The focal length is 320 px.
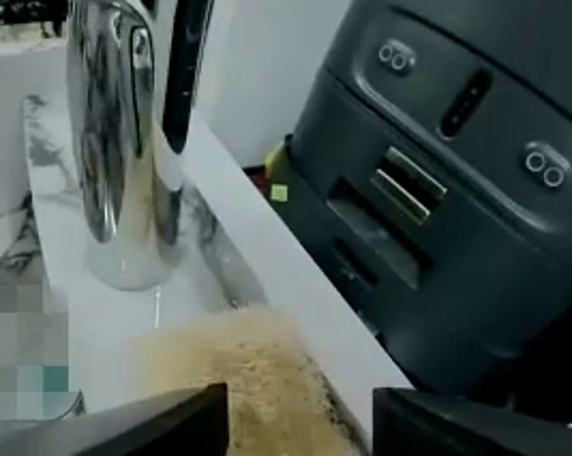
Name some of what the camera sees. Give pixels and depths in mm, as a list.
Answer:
- black appliance (568, 43): 246 mm

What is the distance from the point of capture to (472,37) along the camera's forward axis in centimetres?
31.9

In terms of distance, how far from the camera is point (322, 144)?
0.55 m

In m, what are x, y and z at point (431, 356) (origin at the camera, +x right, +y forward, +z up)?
(0.237, 0.478, -0.211)

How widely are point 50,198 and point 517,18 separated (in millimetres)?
468

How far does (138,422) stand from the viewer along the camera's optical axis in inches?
2.60

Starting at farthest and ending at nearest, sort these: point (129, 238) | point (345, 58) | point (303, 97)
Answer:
1. point (303, 97)
2. point (345, 58)
3. point (129, 238)

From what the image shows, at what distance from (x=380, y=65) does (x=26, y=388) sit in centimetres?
54.4

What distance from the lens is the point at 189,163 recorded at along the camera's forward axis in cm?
17.3

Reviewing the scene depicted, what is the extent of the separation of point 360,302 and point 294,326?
17.49 inches

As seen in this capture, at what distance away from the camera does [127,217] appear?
0.408 ft

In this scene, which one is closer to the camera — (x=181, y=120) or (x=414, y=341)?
(x=181, y=120)

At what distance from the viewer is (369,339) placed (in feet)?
0.43

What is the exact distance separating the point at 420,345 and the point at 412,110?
14.47 inches

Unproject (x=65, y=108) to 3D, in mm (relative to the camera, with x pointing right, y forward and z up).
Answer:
(-189, 238, 102)

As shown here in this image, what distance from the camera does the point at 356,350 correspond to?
0.13m

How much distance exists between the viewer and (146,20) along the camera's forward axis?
0.256ft

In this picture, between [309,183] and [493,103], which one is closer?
[493,103]
